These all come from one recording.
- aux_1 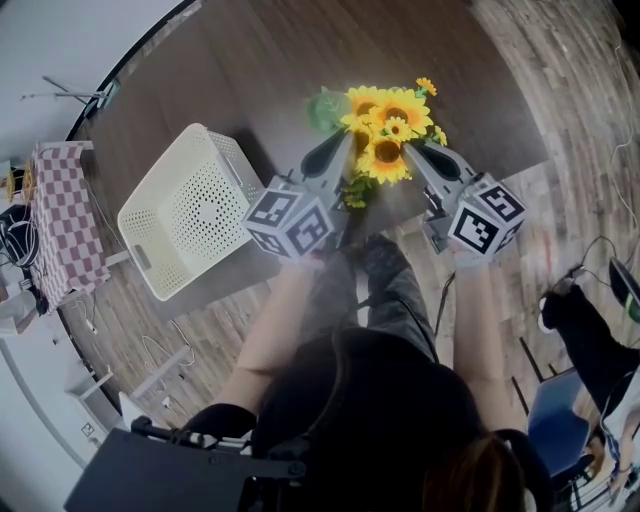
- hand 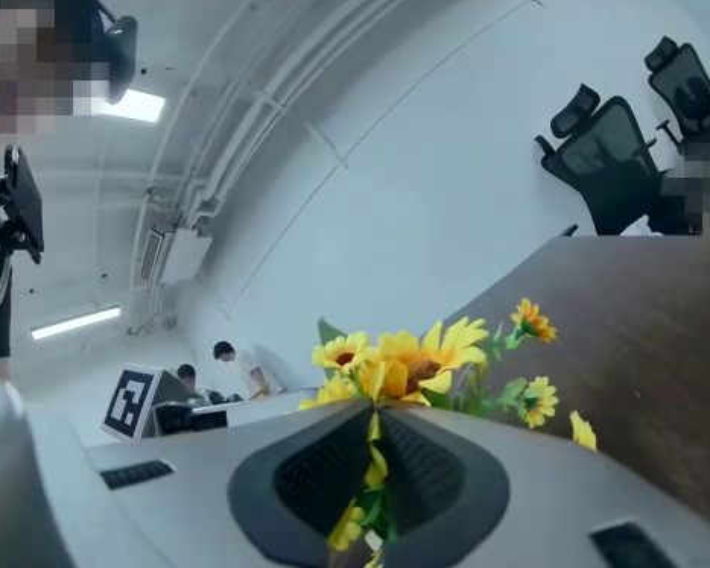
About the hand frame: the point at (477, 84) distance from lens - 1.22 m.
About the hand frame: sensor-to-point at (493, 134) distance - 1.27 m.
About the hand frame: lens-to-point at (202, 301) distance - 3.19 m.
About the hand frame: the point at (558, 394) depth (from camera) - 0.16 m.
